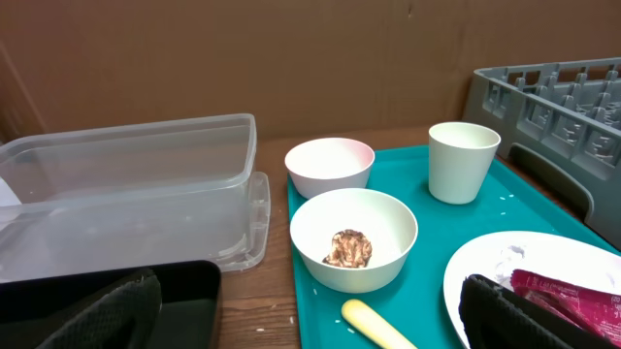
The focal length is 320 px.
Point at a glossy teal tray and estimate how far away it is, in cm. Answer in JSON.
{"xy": [408, 301], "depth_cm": 27.5}
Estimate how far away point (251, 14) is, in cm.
51.3
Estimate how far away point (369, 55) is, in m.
0.558
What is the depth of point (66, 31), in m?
0.515
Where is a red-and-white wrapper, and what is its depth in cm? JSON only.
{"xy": [587, 306], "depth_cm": 21.1}
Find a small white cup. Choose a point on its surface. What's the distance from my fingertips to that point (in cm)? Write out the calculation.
Where the fingertips would meet: at (308, 287), depth ~ 9.5 cm
Small white cup: at (460, 169), depth ~ 35.5 cm
Ahead = object depth - fingertip depth = 35.5 - 9.5 = 26.0 cm
Right of the fingertips ~ 16.9 cm
Down from the fingertips ~ -4.1 cm
Distance = sqrt(ahead**2 + right**2 + down**2) = sqrt(26.0**2 + 16.9**2 + (-4.1)**2) = 31.3 cm
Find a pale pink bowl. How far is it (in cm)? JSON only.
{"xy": [328, 163], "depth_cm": 47.1}
